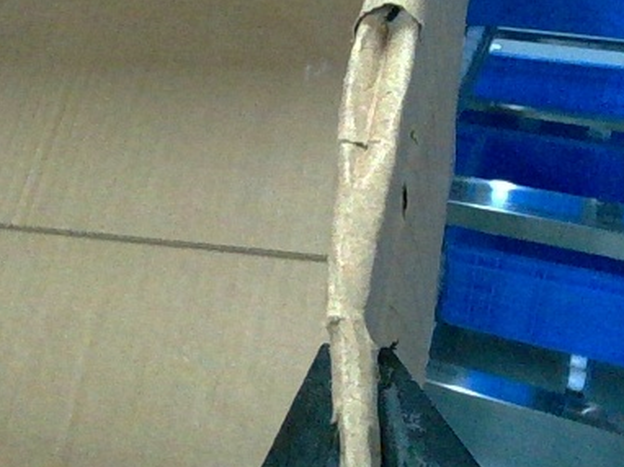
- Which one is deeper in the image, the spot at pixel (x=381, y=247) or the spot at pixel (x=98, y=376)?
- the spot at pixel (x=98, y=376)
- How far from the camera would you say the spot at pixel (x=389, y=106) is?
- 8.7 cm
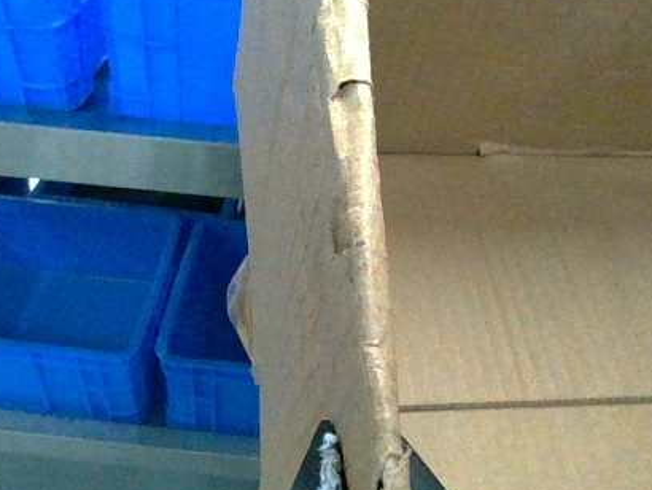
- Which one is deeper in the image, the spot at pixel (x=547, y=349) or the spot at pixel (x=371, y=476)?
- the spot at pixel (x=547, y=349)
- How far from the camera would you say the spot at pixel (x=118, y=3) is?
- 58.9 cm
